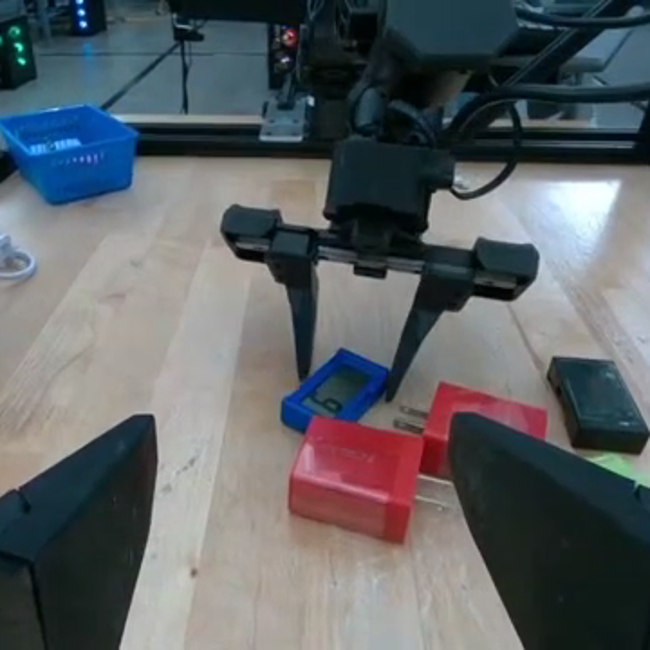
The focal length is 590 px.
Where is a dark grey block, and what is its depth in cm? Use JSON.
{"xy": [598, 401], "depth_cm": 30.8}
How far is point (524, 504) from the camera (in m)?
0.081
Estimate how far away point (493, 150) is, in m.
0.657
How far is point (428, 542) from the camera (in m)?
0.261
